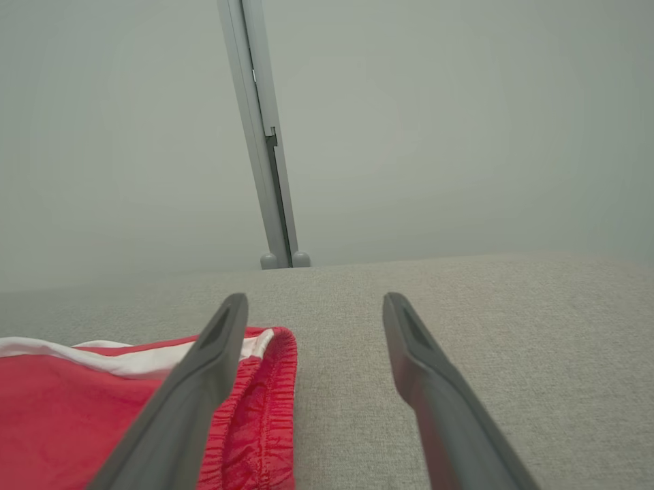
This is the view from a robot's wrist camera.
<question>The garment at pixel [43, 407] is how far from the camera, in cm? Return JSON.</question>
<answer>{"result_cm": 21.2}</answer>
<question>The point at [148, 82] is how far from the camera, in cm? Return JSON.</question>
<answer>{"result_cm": 62.1}</answer>
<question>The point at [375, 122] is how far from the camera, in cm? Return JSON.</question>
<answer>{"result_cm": 63.9}</answer>
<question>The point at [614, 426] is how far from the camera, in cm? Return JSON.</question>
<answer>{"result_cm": 19.2}</answer>
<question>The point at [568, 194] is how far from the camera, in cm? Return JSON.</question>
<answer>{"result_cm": 67.9}</answer>
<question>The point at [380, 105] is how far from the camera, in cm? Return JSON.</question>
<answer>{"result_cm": 62.7}</answer>
